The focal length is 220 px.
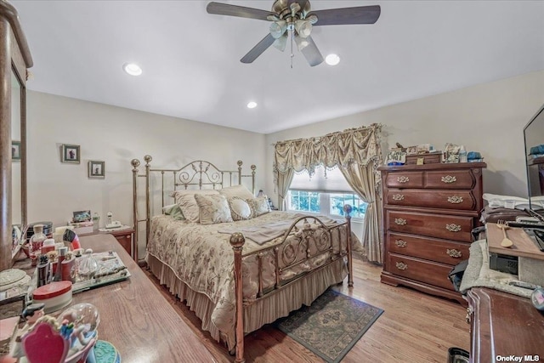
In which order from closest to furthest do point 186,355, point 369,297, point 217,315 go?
point 186,355, point 217,315, point 369,297

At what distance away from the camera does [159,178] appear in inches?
136

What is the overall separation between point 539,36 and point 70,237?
386cm

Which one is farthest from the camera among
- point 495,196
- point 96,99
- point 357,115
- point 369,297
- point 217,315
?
point 357,115

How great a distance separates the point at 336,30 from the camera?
6.58 feet

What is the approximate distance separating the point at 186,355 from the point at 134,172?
2937 millimetres

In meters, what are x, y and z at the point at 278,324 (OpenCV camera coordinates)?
(0.06, 1.32, 2.00)

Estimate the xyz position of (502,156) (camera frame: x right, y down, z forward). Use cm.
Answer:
(258, -28, 241)

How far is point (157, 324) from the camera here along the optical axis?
743mm

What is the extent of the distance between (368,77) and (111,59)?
9.36 ft

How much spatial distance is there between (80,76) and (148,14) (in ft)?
4.16

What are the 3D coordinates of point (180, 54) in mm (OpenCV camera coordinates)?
(-967, -1340, 2285)

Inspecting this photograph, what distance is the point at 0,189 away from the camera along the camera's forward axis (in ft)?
2.80

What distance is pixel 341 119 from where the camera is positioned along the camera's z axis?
3730 mm

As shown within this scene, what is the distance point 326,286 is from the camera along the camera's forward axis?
2414 millimetres

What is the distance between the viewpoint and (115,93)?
9.15 ft

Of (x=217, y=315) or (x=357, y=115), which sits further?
(x=357, y=115)

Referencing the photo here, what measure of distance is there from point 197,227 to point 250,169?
2.42 m

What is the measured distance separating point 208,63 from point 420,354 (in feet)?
10.9

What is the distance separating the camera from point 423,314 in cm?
210

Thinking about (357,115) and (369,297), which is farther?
(357,115)

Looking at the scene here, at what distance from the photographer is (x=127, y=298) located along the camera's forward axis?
899mm
